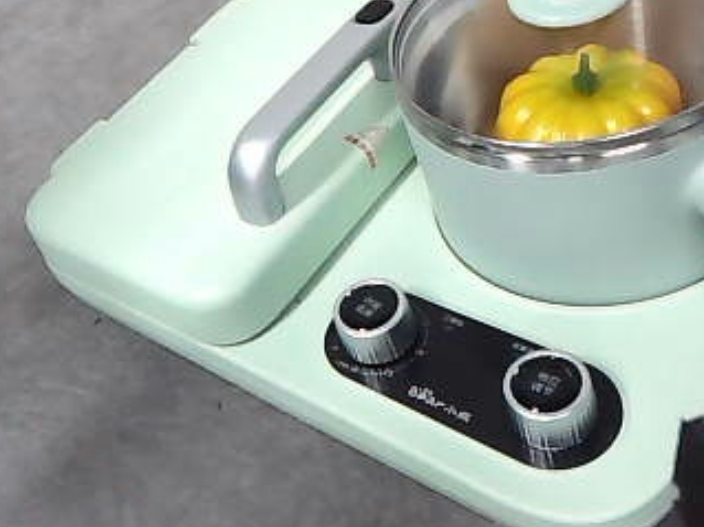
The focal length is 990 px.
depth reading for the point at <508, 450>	387 millimetres
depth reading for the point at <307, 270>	468 millimetres
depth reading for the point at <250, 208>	455 millimetres
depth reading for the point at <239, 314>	448 millimetres
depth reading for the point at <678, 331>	405 millimetres
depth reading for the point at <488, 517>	399 millimetres
